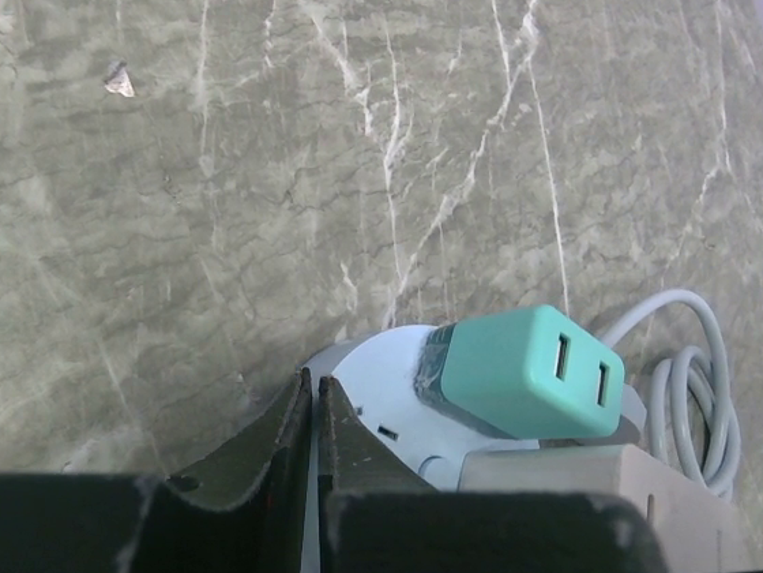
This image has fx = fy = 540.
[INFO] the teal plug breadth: 5.7 centimetres
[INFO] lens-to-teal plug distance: 12.3 centimetres
